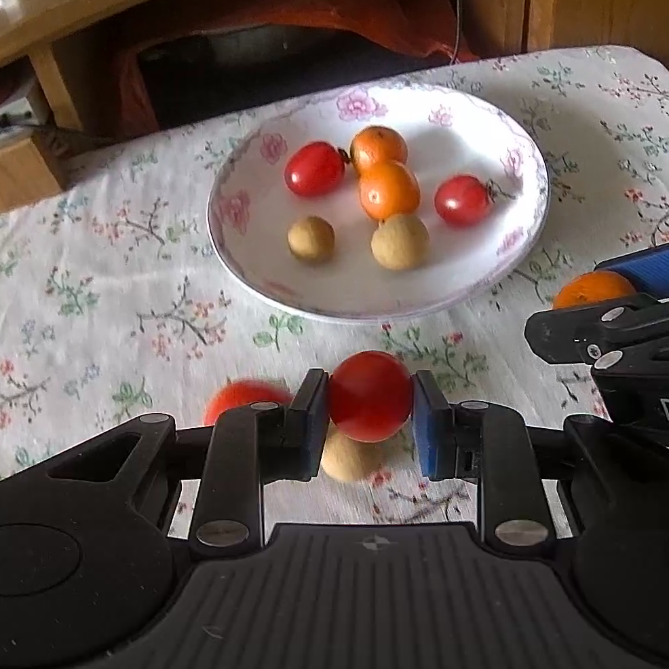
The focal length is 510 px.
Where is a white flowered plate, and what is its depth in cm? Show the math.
Position in the image: (255, 188)
Opposite edges: (209, 229), (553, 175)
Apparent span = sqrt((553 - 209)^2 + (229 - 175)^2) = 348 px
Actual span: about 17.9 cm
Distance from the camera = focal length * actual span / apparent span = 510 * 17.9 / 348 = 26.2 cm
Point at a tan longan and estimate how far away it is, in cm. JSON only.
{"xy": [347, 456], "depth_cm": 18.4}
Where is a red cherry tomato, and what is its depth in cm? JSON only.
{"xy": [370, 395], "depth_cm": 13.9}
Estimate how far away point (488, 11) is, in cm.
47.8
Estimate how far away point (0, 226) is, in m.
0.32
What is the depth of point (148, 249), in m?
0.29
